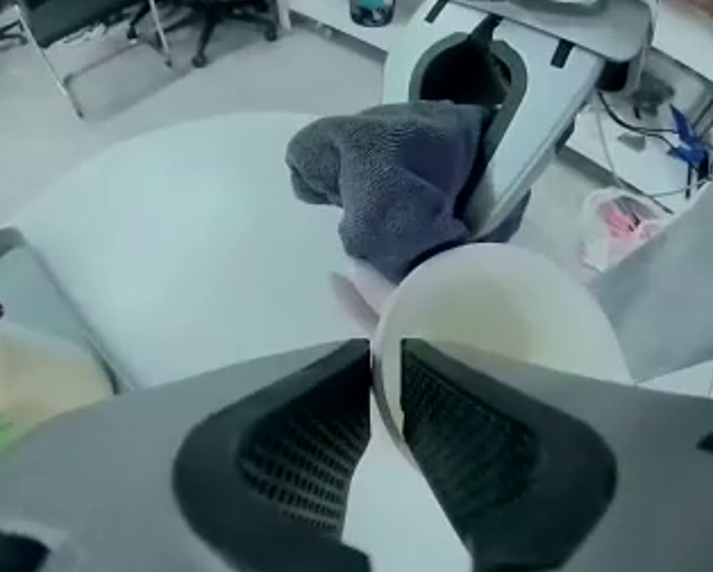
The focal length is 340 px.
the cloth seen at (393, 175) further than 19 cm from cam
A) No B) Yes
A
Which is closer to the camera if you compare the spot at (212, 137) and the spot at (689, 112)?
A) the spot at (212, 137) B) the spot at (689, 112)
A
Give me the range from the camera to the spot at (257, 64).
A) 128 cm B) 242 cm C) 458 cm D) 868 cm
A
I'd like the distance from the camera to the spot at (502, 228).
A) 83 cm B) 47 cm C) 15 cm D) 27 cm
C
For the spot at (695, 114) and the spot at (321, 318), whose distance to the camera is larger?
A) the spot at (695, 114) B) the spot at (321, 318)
A
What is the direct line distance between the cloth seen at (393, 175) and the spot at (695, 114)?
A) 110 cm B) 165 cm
B
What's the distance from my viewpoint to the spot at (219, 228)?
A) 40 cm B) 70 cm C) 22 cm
C
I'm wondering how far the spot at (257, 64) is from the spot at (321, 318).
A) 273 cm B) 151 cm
B
